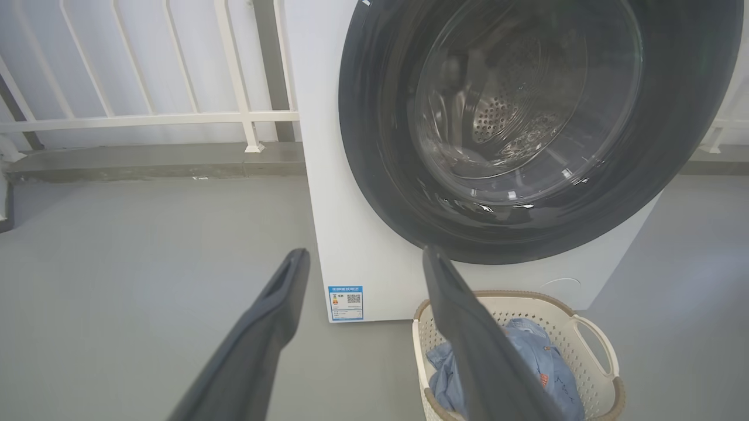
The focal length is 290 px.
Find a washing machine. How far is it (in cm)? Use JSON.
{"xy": [508, 116], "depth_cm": 44.0}
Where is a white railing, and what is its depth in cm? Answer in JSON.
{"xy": [243, 116], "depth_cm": 105.9}
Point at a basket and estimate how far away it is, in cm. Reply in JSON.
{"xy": [511, 304], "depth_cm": 53.0}
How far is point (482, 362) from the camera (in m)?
0.067
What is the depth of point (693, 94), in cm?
33.6
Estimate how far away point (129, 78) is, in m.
0.970
